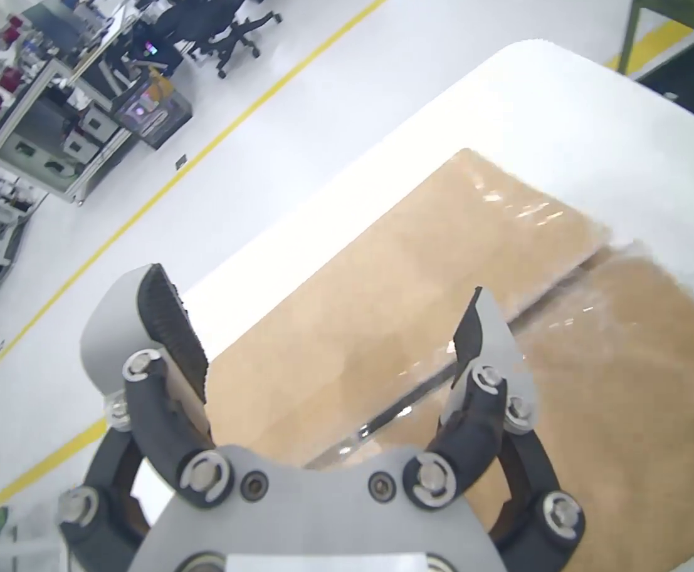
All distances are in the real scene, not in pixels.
The segment joining point (x=512, y=212) and point (x=628, y=174) has a length of 0.25 metres.
The distance from the camera to point (x=570, y=267) is 0.17 metres.
A straight line from point (x=570, y=267) to point (x=28, y=494) would be 2.84 metres long.
The camera depth at point (x=28, y=494) is 1.57 metres.
